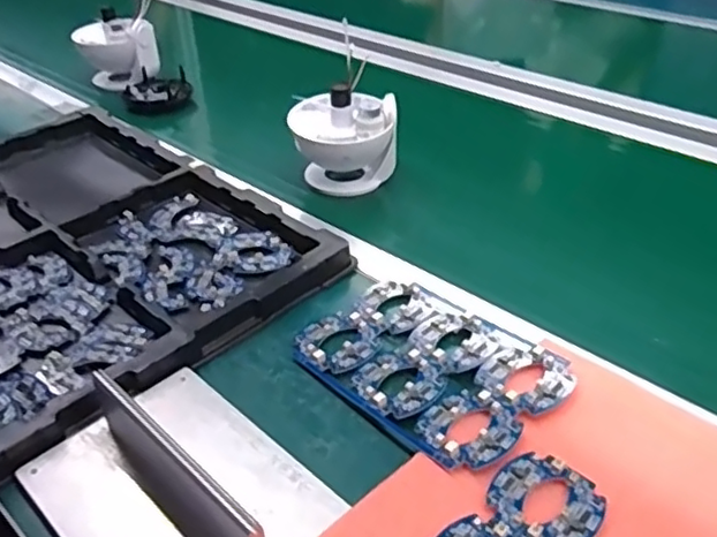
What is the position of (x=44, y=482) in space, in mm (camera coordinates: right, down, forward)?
(-212, 144, 467)

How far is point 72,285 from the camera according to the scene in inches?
25.28

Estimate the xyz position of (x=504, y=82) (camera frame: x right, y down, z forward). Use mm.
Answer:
(221, -282, 1047)

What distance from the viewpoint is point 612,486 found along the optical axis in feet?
1.454

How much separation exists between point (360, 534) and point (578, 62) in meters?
1.701

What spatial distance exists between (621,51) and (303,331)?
1.556 metres

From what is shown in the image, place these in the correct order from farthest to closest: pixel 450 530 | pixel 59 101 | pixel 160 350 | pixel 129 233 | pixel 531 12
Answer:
pixel 531 12 → pixel 59 101 → pixel 129 233 → pixel 160 350 → pixel 450 530

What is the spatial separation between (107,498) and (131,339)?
0.156m

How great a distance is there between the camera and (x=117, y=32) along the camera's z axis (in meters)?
1.018

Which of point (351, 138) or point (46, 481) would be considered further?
point (351, 138)

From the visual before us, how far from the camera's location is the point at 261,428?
506 mm

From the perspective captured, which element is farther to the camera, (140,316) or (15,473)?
(140,316)

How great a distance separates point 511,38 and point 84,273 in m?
1.462

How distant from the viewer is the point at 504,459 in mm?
458

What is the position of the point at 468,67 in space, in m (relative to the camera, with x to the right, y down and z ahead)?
(0.166, -0.304, 1.044)

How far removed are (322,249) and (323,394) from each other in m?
0.163

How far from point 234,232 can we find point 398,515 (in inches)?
14.81

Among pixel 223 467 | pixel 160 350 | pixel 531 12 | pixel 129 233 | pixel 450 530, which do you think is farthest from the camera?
pixel 531 12

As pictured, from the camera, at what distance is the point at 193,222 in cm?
73.2

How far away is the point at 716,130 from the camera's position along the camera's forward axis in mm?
885

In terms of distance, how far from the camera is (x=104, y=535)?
17.06 inches

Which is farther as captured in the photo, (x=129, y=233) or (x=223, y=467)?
(x=129, y=233)

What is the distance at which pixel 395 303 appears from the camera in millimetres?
613
